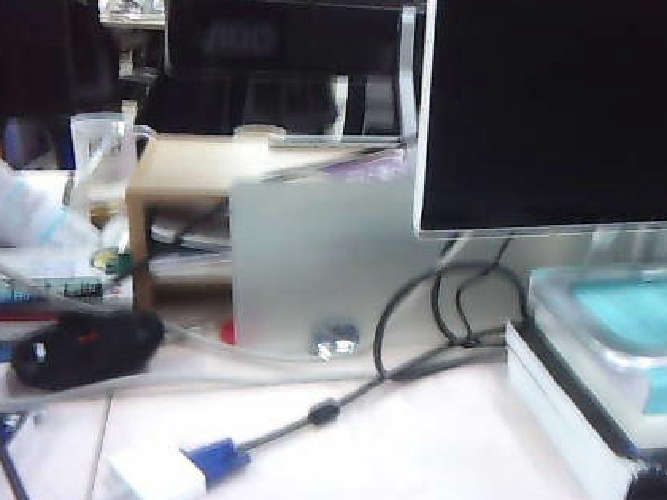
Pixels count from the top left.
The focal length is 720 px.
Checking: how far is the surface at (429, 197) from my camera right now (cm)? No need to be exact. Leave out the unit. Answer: 42
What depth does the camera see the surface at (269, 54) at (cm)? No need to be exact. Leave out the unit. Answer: 69
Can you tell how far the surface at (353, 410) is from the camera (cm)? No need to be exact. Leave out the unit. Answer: 56
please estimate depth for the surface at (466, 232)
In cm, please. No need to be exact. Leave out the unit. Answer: 43
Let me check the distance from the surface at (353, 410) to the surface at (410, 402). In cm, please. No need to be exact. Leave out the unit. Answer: 5
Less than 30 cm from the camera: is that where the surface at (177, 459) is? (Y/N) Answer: N
